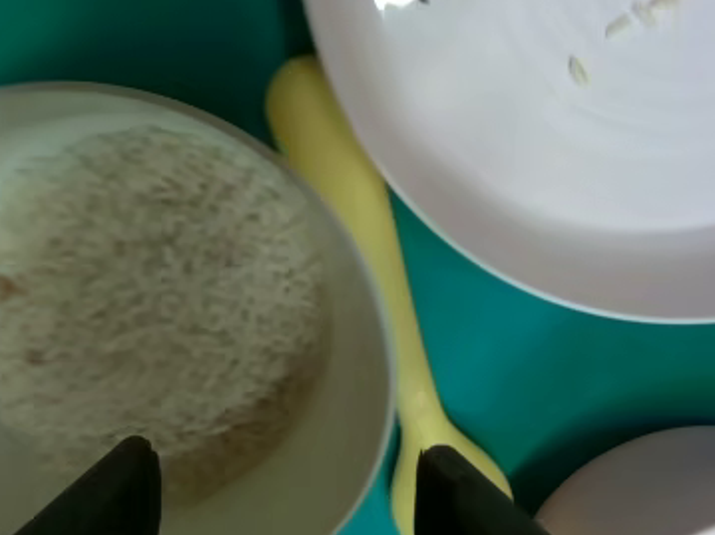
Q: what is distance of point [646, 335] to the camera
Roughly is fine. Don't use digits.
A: Nineteen centimetres
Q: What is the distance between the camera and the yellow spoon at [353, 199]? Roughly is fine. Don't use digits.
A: Sixteen centimetres
